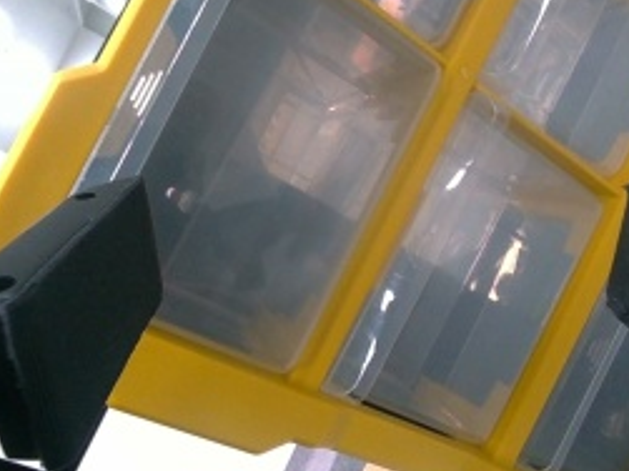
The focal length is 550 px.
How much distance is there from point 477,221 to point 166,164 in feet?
0.360

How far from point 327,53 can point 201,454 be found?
65.04 inches

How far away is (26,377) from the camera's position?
7.0cm

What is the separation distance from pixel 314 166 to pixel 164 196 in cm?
4.7

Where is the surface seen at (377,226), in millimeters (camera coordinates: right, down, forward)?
(21, -3, 183)

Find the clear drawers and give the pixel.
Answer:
(281, 179)

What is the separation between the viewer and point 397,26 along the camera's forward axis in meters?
0.177

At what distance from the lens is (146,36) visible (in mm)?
149

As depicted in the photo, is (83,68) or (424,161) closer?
(83,68)

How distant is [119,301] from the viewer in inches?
3.50

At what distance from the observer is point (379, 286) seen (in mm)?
184

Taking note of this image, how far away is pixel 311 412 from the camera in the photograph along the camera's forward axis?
177 mm

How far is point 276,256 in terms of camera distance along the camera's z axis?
0.173 meters

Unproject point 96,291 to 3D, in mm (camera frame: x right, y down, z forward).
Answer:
(-32, 8, 83)

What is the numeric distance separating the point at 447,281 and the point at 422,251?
0.66 inches

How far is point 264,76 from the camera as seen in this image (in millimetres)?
165

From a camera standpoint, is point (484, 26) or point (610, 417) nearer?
point (484, 26)

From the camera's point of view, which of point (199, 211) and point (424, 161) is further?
point (424, 161)
